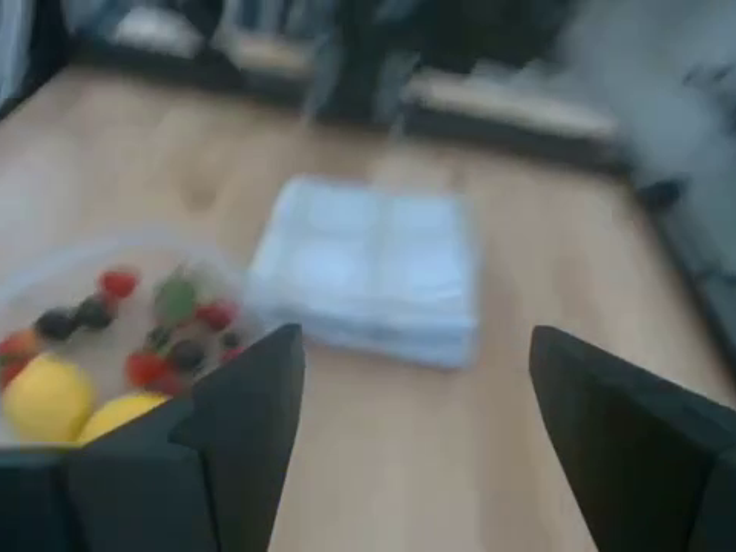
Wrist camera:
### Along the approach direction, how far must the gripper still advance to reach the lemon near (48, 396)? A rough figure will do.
13 cm

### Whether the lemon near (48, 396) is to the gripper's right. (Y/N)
N

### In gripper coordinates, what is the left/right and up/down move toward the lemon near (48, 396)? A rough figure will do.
left by 18 cm; down by 10 cm

